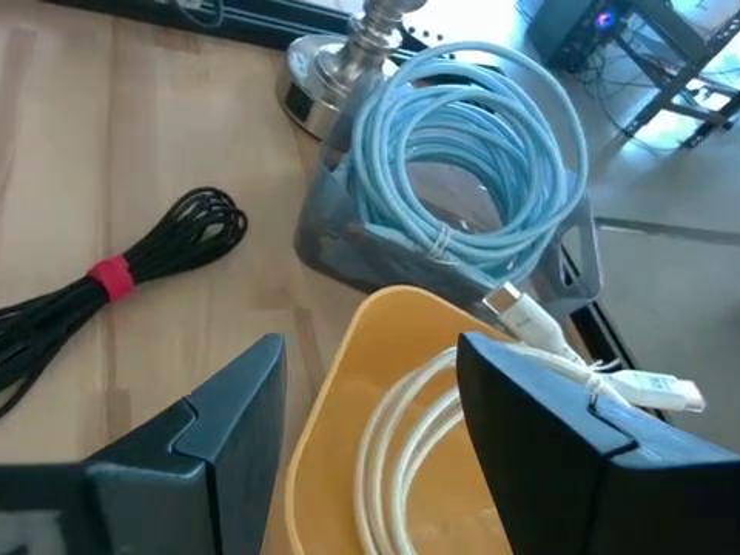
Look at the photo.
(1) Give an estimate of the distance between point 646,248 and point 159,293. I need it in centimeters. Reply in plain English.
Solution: Best guess: 247.9cm.
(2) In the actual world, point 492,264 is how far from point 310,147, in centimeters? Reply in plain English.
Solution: My estimate is 18.8cm.
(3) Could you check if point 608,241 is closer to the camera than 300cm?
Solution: yes
